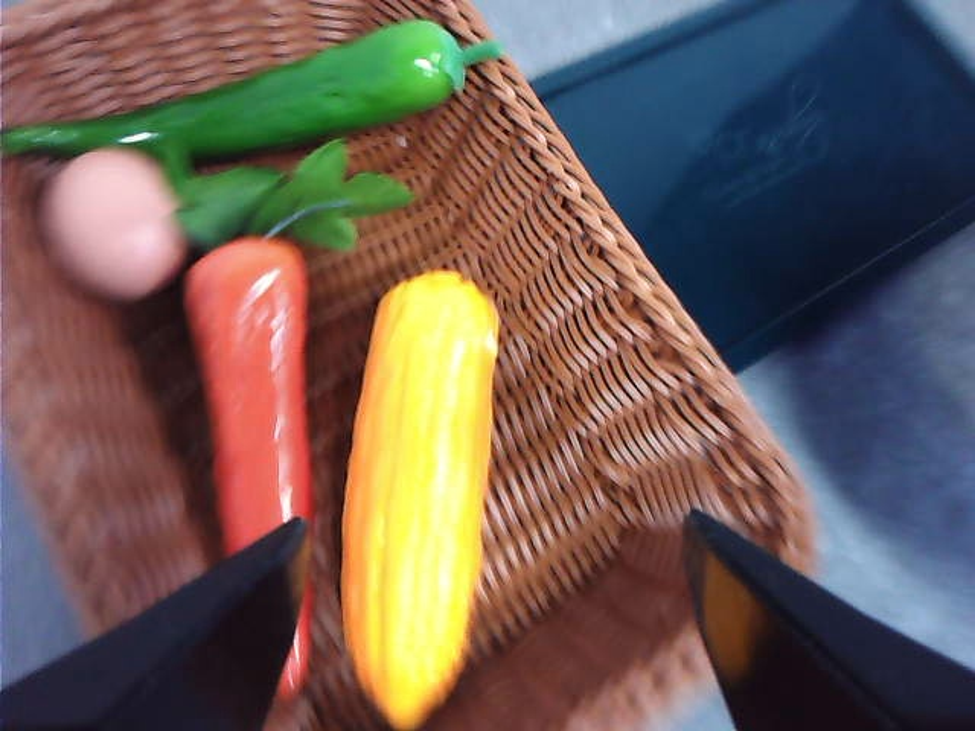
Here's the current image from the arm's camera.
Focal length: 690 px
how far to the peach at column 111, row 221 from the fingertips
18.7 cm
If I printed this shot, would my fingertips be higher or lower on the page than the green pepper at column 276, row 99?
lower
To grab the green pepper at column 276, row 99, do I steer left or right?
left
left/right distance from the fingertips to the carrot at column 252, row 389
left 8.1 cm
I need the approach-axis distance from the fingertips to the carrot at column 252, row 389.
10.2 cm
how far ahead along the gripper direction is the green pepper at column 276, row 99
17.0 cm
